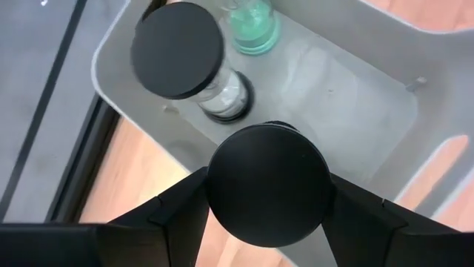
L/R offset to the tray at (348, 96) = Right 74 millimetres.
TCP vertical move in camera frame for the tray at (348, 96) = Up.
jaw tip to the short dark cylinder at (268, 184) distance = 21 millimetres.
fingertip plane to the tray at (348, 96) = 88 millimetres.
